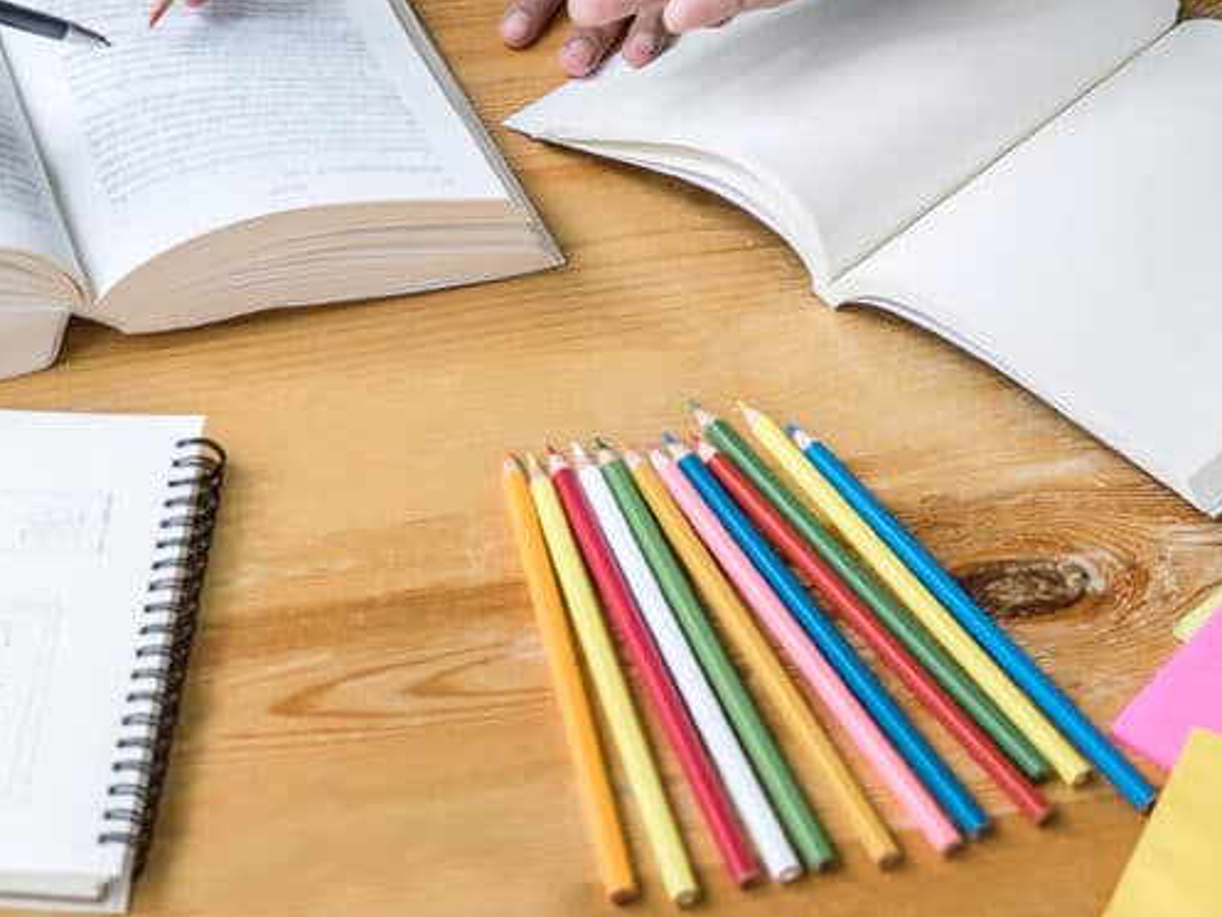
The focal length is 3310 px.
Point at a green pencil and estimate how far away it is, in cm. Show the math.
Location: (721, 669)
Edge pixels: (598, 443), (827, 871)
Apparent span = sqrt((827 - 598)^2 + (871 - 443)^2) = 485 px
Real span ≈ 12.7 cm
Distance from the camera = focal length * real span / apparent span = 3310 * 12.7 / 485 = 86.7 cm
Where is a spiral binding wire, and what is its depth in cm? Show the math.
Location: (163, 645)
Edge pixels: (131, 871), (205, 436)
Apparent span = sqrt((205 - 131)^2 + (871 - 436)^2) = 441 px
Real span ≈ 11.8 cm
Distance from the camera = focal length * real span / apparent span = 3310 * 11.8 / 441 = 88.6 cm
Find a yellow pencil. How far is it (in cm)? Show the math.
Location: (569, 696)
Edge pixels: (510, 453), (623, 903)
Apparent span = sqrt((623 - 510)^2 + (903 - 453)^2) = 464 px
Real span ≈ 12.1 cm
Distance from the camera = focal length * real span / apparent span = 3310 * 12.1 / 464 = 86.3 cm
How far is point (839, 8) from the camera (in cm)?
110.0
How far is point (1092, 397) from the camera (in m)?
0.959
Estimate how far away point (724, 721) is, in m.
0.868
